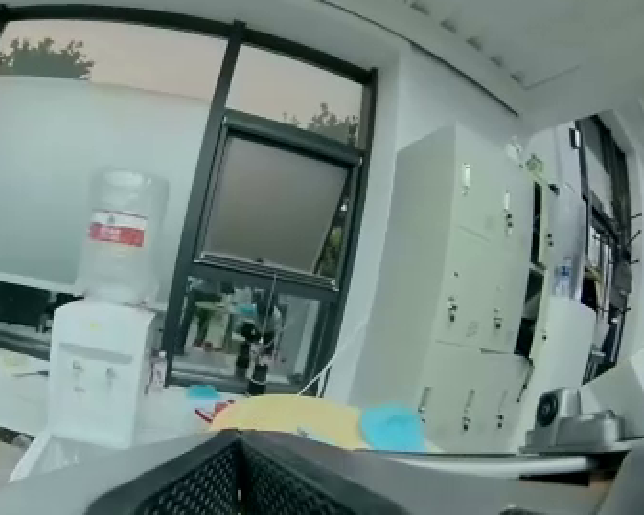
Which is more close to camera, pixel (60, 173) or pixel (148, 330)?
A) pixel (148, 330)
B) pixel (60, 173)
A
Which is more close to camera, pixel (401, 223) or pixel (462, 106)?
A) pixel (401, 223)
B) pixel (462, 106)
A
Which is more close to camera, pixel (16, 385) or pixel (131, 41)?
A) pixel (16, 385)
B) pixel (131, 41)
A
